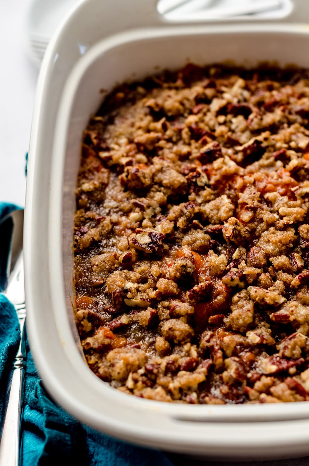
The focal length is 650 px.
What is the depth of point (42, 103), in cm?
32.7
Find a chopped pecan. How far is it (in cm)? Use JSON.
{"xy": [278, 365], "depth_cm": 28.1}
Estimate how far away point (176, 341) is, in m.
0.29
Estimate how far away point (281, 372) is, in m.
0.28
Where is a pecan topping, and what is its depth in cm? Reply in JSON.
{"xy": [146, 241], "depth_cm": 31.5}
